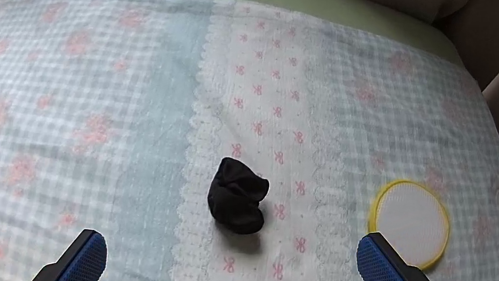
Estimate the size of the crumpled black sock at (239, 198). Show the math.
Actual size ≈ 6.0 cm
Edge pixels: (226, 229), (251, 170)
Size in pixels = √((251 - 226)² + (229 - 170)²) = 64 px
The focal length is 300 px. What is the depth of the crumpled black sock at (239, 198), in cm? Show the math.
Depth = focal length × actual size / size in pixels = 300 × 6.0 / 64 = 28.1 cm
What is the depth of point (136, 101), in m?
0.352
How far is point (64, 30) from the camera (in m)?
0.403
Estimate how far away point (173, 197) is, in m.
0.301
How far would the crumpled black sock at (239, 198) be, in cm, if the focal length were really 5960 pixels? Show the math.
Depth = focal length × actual size / size in pixels = 5960 × 6.0 / 64 = 558.8 cm
